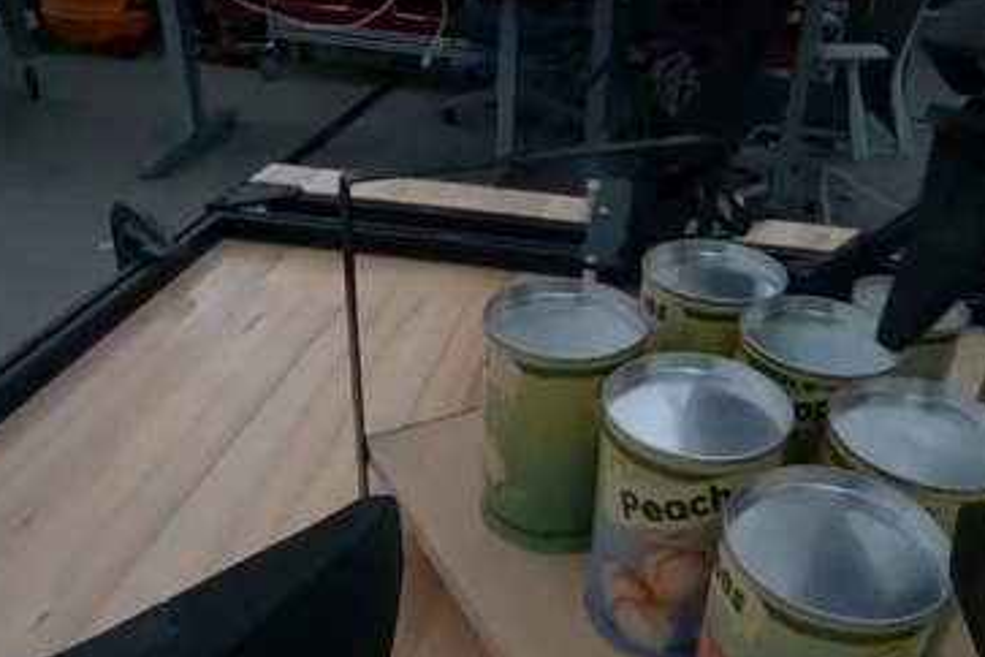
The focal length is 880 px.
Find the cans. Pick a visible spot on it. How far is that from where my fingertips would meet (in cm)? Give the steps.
Where the fingertips would meet: at (701, 549), depth ~ 11.0 cm
Cans: at (682, 481), depth ~ 29.3 cm
Ahead = object depth - fingertip depth = 29.3 - 11.0 = 18.3 cm
Right of the fingertips ~ 1.1 cm
Down from the fingertips ~ 1.0 cm
Total distance = sqrt(ahead**2 + right**2 + down**2) = sqrt(18.3**2 + 1.1**2 + 1.0**2) = 18.4 cm
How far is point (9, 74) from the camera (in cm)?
403.0
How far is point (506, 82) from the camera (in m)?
3.356
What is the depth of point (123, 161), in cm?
327.8
